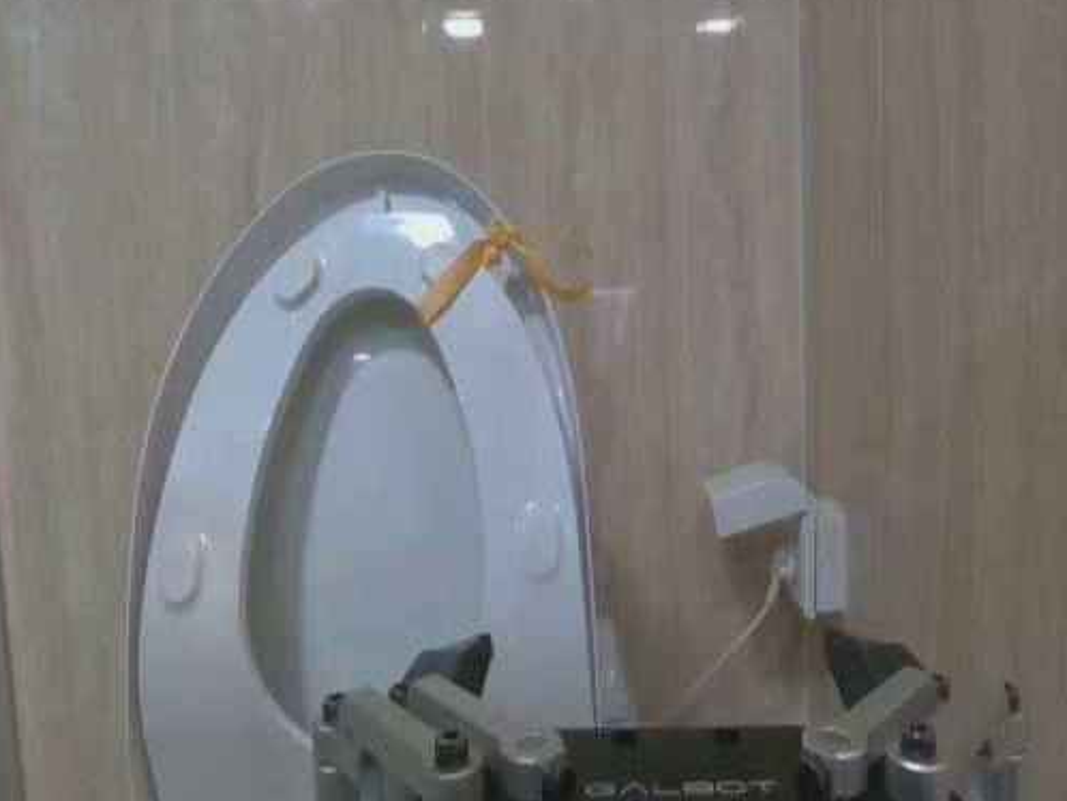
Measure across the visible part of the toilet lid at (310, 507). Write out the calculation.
Real size ≈ 36.6 cm
Edges: (135, 521), (581, 486)
Apparent size = √((581 − 135)² + (521 − 486)²) = 447 px
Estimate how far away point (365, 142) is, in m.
0.878
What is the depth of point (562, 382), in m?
0.597
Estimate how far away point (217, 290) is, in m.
0.600
